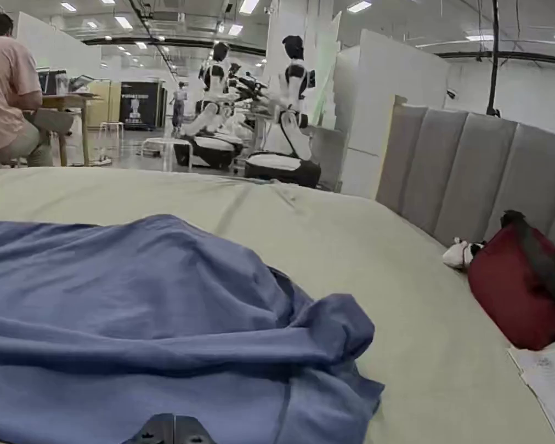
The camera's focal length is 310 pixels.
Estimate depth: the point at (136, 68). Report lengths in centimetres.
About 665.4 cm

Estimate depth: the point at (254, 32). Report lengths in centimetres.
About 681.2 cm

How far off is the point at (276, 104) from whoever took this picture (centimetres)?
About 280.8 cm

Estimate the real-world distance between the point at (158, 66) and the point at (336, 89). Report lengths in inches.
About 207.7 in

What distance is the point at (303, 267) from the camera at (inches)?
About 17.3 in

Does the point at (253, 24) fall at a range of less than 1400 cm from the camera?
Yep

